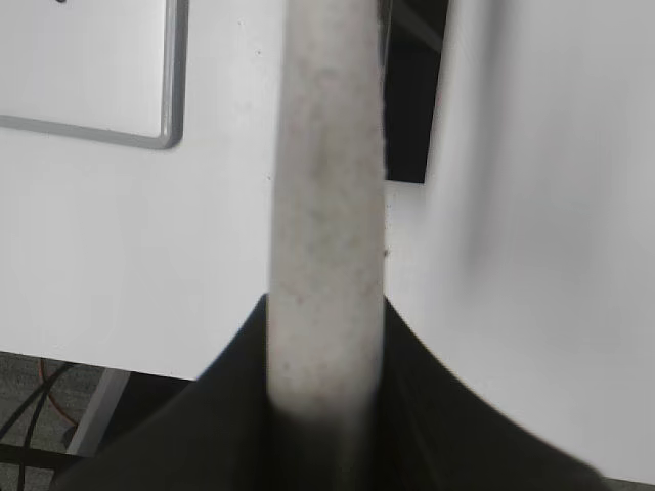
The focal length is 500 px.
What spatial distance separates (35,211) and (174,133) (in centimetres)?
12.0

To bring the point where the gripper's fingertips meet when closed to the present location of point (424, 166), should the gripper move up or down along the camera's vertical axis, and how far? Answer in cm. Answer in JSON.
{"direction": "up", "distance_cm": 6.2}

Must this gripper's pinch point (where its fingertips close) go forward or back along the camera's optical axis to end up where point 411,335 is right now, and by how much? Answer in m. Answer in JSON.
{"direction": "back", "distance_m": 0.025}

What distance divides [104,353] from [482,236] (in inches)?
11.14

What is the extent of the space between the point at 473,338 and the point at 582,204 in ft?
0.359

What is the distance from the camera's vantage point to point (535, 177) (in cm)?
30.5

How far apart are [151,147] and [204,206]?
4.9 centimetres

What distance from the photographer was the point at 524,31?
285mm

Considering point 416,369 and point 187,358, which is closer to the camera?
point 416,369

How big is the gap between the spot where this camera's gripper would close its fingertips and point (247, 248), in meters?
0.226

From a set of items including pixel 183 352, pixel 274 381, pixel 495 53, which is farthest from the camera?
pixel 183 352

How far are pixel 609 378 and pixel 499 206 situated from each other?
0.454 ft

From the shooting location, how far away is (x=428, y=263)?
327 mm

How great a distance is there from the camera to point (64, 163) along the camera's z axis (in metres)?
0.339

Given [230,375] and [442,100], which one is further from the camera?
[442,100]

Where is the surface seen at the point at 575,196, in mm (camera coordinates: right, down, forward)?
(149, -18, 305)

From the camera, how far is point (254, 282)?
1.135 ft

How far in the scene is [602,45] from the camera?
0.281 m

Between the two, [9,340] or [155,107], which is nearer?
[155,107]

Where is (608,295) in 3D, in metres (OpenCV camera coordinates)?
(0.175, 0.043, 0.318)

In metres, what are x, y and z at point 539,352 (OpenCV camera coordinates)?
(0.139, 0.083, 0.333)

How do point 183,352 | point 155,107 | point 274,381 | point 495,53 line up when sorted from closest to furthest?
point 274,381, point 495,53, point 155,107, point 183,352

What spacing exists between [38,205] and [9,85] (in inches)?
3.15

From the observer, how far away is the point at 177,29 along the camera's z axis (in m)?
0.303

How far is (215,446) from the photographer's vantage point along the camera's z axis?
0.064 meters

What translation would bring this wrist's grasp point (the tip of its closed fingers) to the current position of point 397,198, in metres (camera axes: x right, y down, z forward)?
(0.045, -0.043, 0.198)

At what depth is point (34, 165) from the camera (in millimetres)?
342
